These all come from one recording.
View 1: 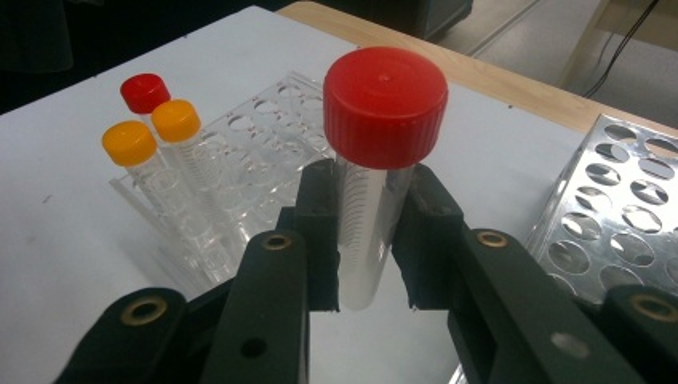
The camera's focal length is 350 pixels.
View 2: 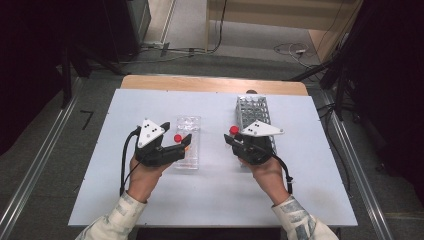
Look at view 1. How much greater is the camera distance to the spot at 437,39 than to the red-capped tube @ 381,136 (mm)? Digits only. 1722
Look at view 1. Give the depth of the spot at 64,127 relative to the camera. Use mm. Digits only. 347
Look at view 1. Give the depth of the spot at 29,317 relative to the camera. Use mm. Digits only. 226
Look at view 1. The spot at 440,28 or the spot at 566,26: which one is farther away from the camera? spot at 566,26
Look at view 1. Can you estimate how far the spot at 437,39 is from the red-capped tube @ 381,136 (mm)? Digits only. 1953
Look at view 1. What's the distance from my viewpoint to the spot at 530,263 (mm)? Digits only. 66
